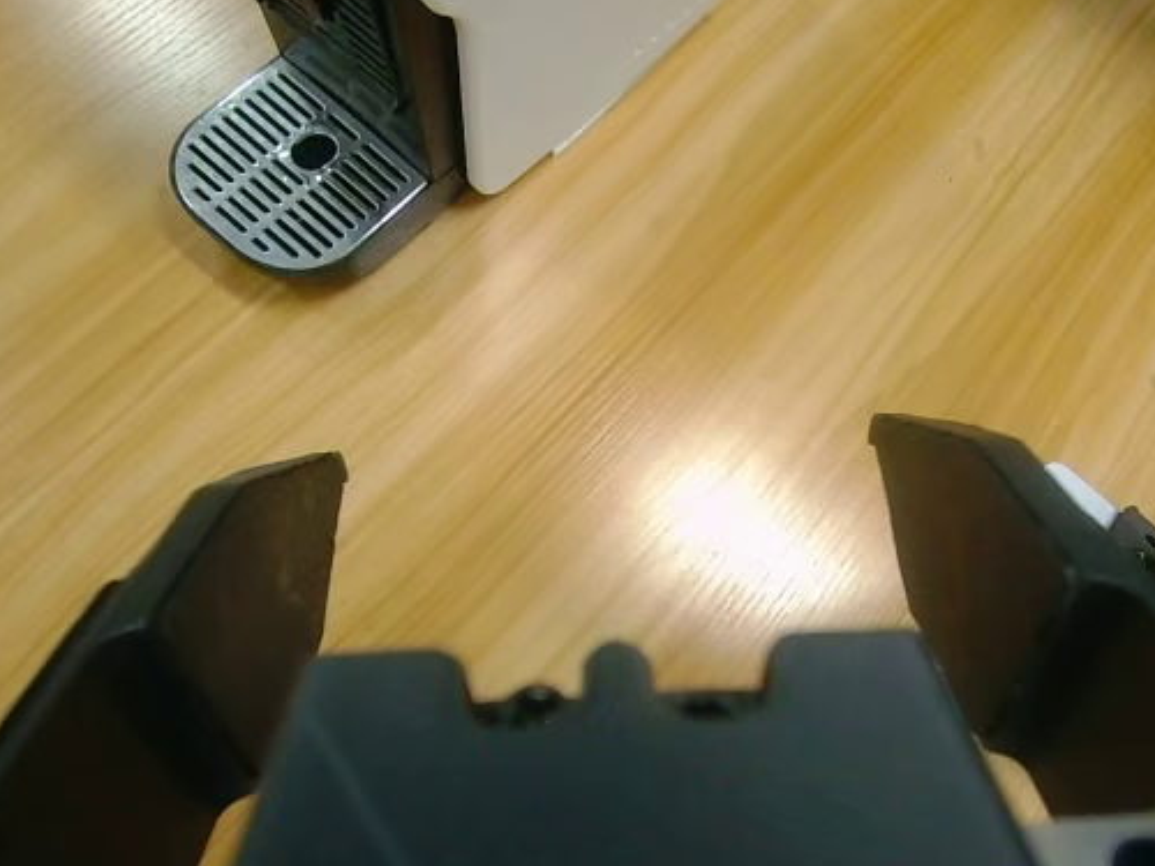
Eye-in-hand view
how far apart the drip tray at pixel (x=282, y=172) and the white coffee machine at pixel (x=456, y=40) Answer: The direct distance between the drip tray at pixel (x=282, y=172) and the white coffee machine at pixel (x=456, y=40) works out to 95 mm.
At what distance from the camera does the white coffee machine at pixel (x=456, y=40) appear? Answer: From where the picture was taken, the white coffee machine at pixel (x=456, y=40) is about 226 mm away.
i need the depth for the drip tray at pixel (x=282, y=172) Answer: The estimated depth of the drip tray at pixel (x=282, y=172) from the camera is 275 mm.
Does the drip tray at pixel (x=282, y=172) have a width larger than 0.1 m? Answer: no
